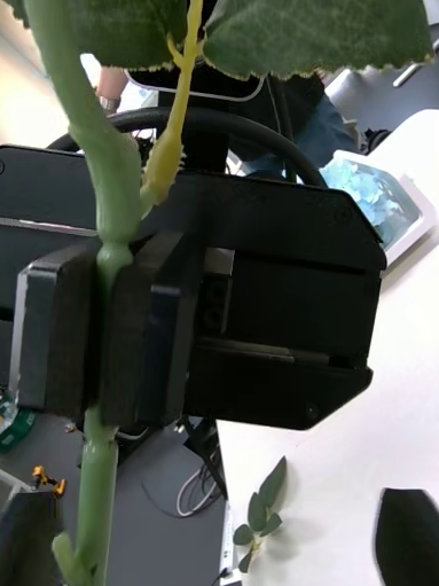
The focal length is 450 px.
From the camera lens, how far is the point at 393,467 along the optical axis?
50.1 cm

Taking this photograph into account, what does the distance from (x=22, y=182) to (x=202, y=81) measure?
0.240 ft

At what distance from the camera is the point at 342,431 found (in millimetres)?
588

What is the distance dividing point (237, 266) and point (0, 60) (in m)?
4.583

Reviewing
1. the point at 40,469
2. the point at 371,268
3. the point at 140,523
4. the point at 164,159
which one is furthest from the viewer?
the point at 40,469

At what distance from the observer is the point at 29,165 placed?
4.52 inches

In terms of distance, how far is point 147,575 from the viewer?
185.8 cm

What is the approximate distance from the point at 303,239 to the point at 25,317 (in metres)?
0.078

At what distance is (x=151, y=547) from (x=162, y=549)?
87 millimetres

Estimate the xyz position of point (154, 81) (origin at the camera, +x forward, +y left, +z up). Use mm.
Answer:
(151, 22, 72)

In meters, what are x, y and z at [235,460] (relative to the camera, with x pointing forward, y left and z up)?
(0.711, -0.025, -0.261)

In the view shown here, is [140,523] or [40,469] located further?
[40,469]

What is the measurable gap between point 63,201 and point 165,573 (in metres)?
2.015

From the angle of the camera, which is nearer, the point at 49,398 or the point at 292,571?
the point at 49,398

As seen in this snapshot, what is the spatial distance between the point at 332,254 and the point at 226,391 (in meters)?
0.047

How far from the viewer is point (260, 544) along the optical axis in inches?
22.28

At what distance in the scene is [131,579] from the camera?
1910 millimetres

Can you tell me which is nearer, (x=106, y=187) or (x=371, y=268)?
(x=106, y=187)

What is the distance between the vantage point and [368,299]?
0.123m

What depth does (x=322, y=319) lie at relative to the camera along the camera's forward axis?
0.123 metres

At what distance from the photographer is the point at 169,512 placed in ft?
6.685

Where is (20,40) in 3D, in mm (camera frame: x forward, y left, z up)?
(3754, 1719, 2179)

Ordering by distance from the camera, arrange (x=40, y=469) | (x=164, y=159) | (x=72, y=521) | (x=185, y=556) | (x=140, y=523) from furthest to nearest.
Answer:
1. (x=40, y=469)
2. (x=72, y=521)
3. (x=140, y=523)
4. (x=185, y=556)
5. (x=164, y=159)
